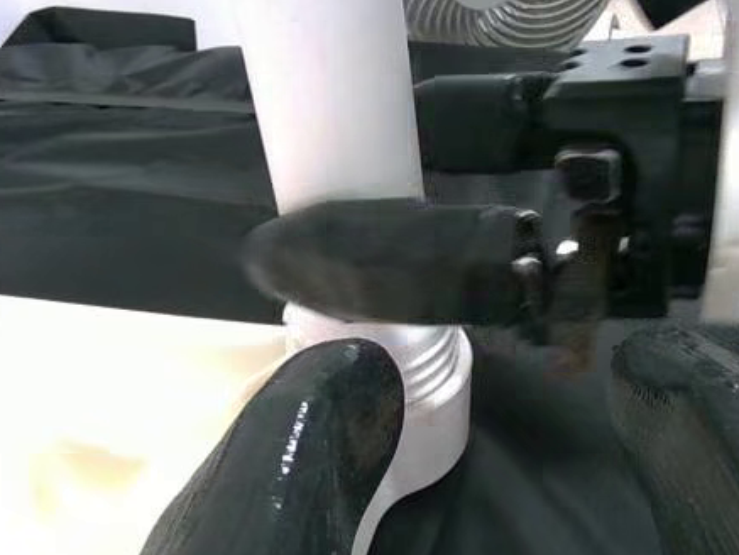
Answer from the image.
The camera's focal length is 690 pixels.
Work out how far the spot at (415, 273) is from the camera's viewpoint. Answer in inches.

5.3

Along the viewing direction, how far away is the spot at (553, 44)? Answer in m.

0.553

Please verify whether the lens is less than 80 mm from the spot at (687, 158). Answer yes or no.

No.

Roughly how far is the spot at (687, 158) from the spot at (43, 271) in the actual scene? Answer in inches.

10.8

